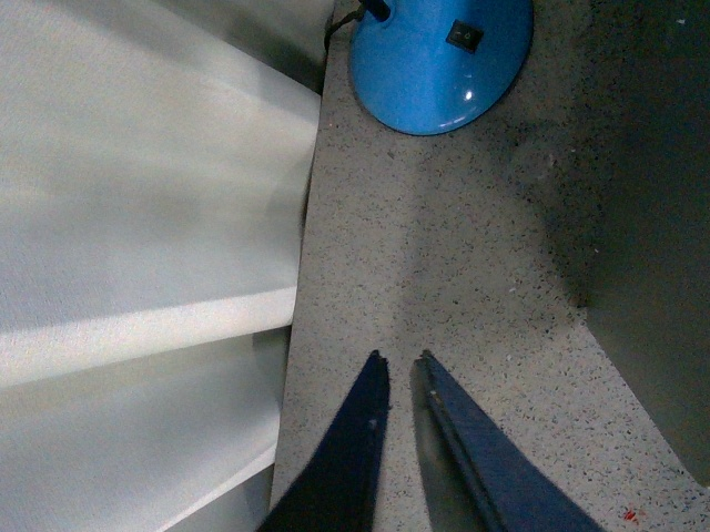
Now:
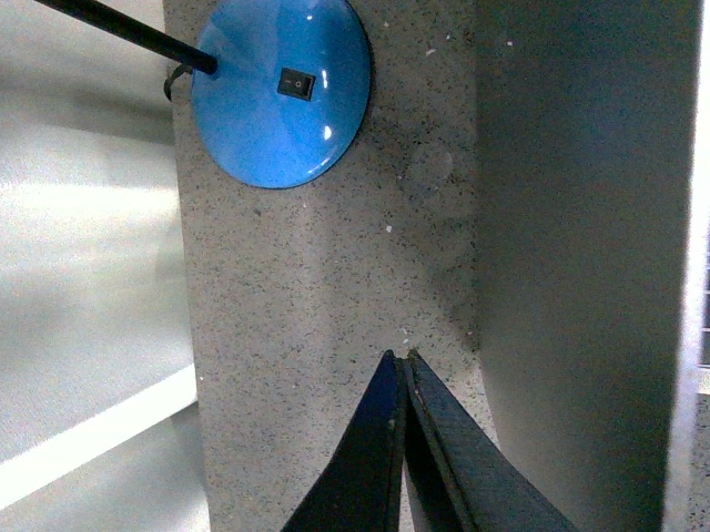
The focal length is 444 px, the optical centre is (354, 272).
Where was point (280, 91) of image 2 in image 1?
[448, 40]
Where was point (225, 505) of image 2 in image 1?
[297, 423]
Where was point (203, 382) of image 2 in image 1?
[302, 305]
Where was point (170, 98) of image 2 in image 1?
[327, 44]
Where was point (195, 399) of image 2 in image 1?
[291, 319]
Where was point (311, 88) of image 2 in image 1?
[477, 42]
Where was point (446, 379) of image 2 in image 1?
[546, 330]
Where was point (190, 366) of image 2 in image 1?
[292, 288]
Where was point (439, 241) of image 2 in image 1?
[566, 200]
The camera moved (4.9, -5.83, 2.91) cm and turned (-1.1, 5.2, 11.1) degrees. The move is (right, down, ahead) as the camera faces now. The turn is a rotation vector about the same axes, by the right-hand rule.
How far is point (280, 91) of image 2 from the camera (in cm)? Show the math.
Match in image 1: (448, 40)
Lens distortion: small
Corrected for the turn = (448, 40) rotated by (1.1, -5.2, -11.1) degrees = (361, 22)
Disparity in x = 361 − 280 = 81 px
Pixels from centre = 361 − 354 = 7 px
Depth = (focal length × move right − pixels from centre × move ahead) ÷ disparity = (444 × 4.9 − 7 × 2.91) ÷ 81 = (2175.6 − 20.37) ÷ 81 = 2155.23 ÷ 81 = 26.6 cm
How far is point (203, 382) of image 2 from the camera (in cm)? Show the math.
Match in image 1: (302, 305)
Lens distortion: small
Corrected for the turn = (302, 305) rotated by (1.1, -5.2, -11.1) degrees = (268, 310)
Disparity in y = 310 − 382 = -72 px
Pixels from centre = 310 − 272 = 38 px
Depth = (focal length × move down − pixels from centre × move ahead) ÷ disparity = (444 × (-5.83) − 38 × 2.91) ÷ (-72) = (-2588.52 − 110.58) ÷ (-72) = -2699.1 ÷ (-72) = 37.5 cm
